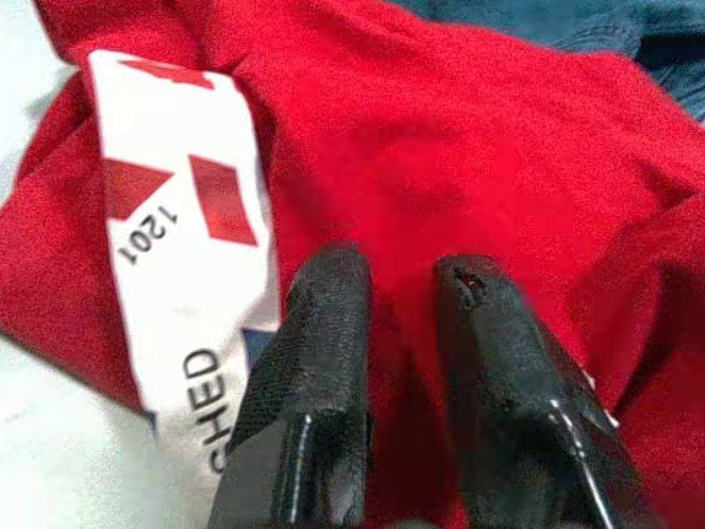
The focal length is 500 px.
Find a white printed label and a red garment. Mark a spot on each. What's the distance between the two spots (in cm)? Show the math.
White printed label: pixel (193, 259), depth ≈ 11.3 cm
Red garment: pixel (456, 124), depth ≈ 13.4 cm
Difference across the image ≈ 7.3 cm
Depth difference = 13.4 - 11.3 = 2.1 cm
Distance = sqrt(difference across the image^2 + depth difference^2) = sqrt(7.3^2 + 2.1^2) = 7.6 cm
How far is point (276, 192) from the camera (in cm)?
12.0
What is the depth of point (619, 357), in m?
0.10
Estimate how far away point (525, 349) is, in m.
0.07
